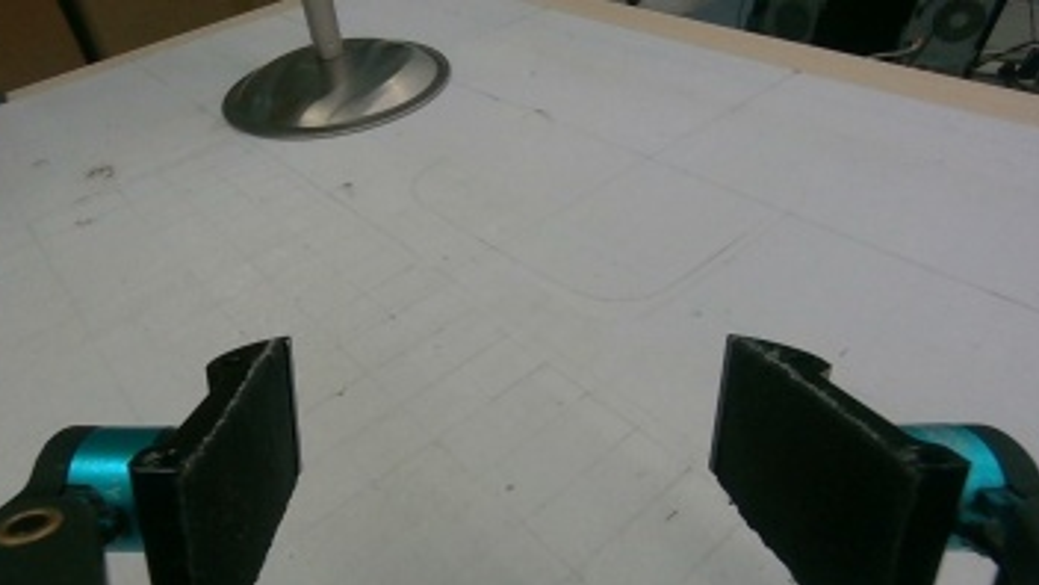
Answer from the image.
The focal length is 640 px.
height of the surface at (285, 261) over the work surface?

approximately 0 millimeters

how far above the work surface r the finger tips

approximately 76 millimeters

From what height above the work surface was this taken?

approximately 160 millimeters

